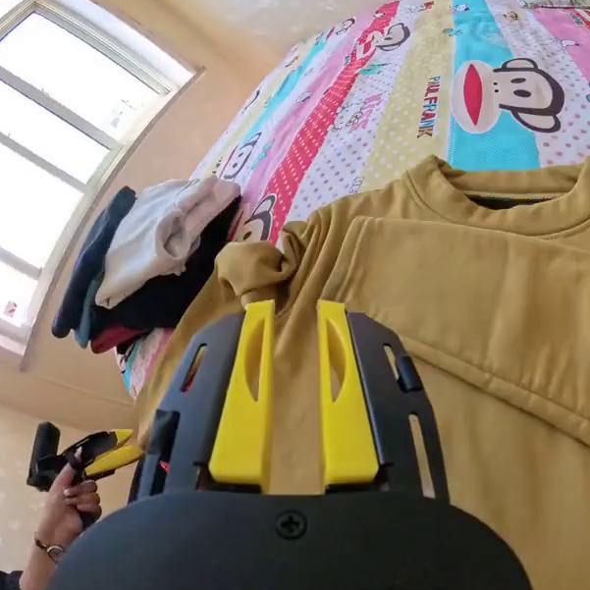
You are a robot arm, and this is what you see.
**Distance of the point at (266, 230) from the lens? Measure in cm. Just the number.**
43.3

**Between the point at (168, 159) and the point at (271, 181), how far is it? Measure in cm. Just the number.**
112.5

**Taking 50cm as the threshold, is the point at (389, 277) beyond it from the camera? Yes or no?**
No.

